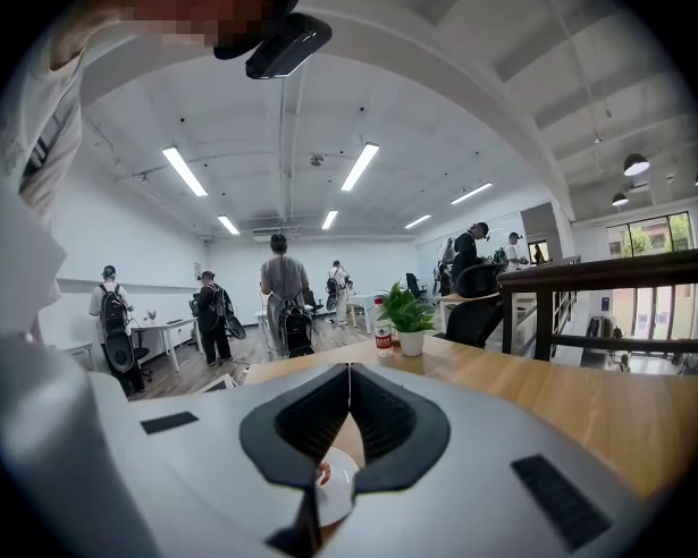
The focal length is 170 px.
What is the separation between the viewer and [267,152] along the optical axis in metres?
2.366

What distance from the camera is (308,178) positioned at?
3.678 meters

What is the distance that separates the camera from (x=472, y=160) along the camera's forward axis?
10.674ft

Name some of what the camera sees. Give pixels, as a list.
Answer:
- plate (337, 491)

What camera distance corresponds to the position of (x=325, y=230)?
584.9cm

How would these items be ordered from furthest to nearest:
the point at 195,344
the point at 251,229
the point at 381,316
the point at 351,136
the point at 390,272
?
the point at 390,272 > the point at 251,229 > the point at 195,344 > the point at 351,136 > the point at 381,316

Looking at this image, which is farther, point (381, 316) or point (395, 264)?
point (395, 264)

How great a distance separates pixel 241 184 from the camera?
3.094 meters

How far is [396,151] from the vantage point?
3.106 m

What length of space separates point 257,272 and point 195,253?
2.020m

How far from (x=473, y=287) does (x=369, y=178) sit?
4.254m

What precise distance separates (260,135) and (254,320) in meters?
5.080

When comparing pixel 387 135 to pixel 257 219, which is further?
pixel 257 219

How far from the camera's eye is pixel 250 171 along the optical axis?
2.817 metres

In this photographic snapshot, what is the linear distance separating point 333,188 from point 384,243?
2969mm

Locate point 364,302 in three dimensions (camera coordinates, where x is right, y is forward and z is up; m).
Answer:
(0.319, 3.400, -0.467)

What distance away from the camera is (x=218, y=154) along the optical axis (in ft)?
6.964

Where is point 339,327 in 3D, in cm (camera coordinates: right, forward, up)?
(-23.3, 430.7, -124.2)
